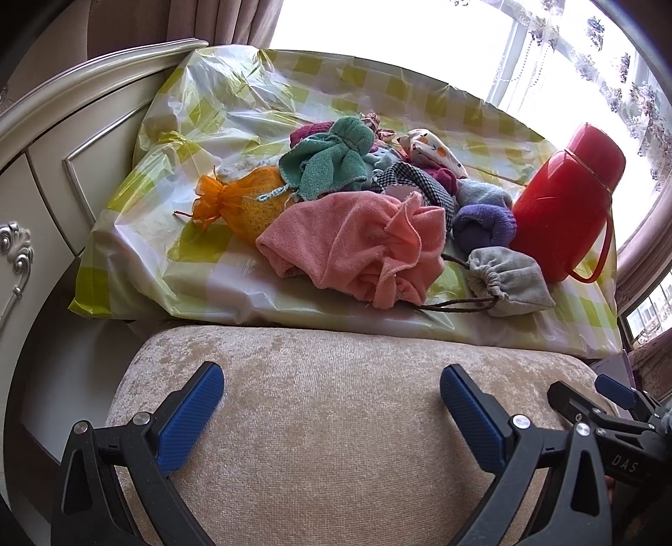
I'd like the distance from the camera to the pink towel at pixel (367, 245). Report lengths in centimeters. 18.1
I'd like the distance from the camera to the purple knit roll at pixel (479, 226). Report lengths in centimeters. 23.7
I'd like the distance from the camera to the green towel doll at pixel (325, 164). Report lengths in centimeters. 22.6
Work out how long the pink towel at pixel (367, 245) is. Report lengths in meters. 0.145
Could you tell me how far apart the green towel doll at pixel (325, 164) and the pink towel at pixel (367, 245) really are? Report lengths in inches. 4.1
